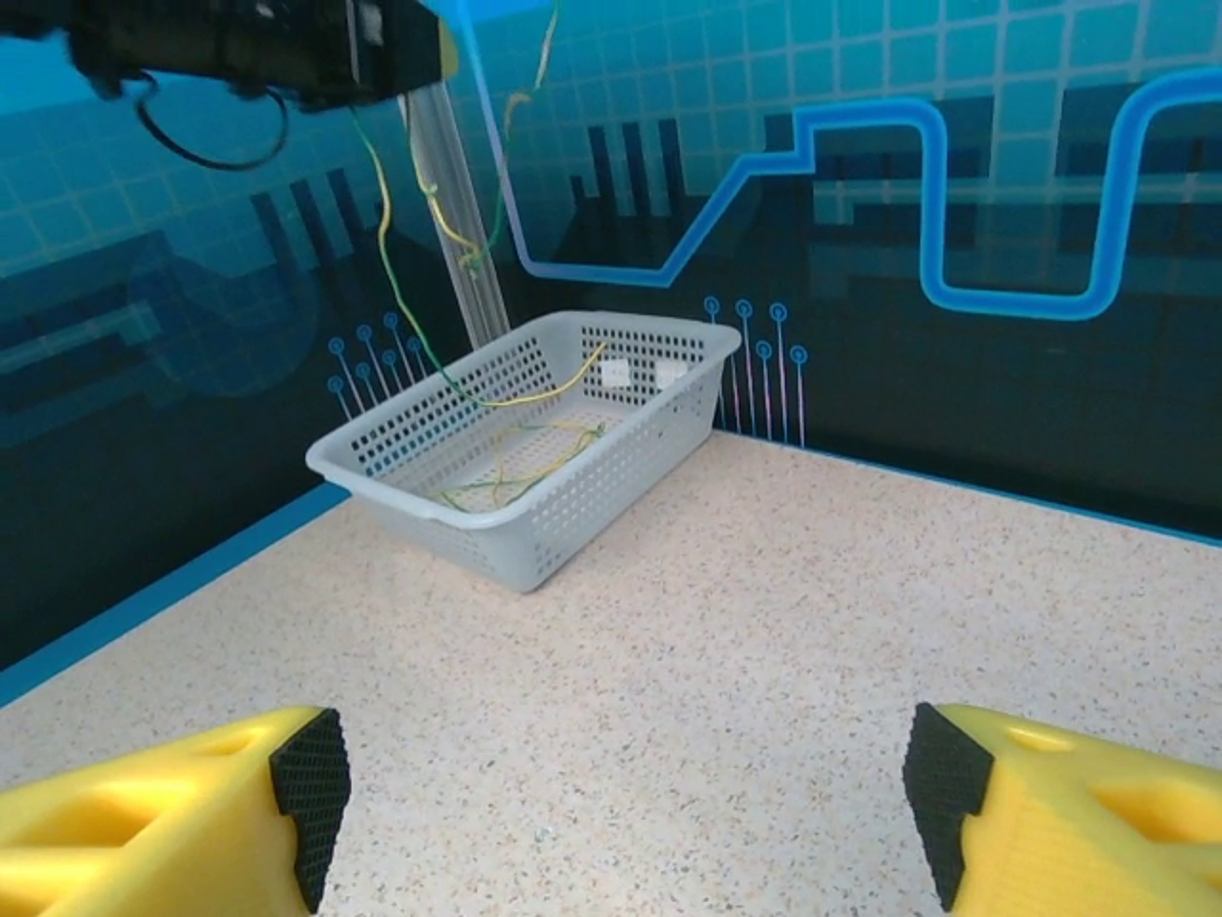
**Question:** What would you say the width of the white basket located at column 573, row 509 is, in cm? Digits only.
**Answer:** 35.5

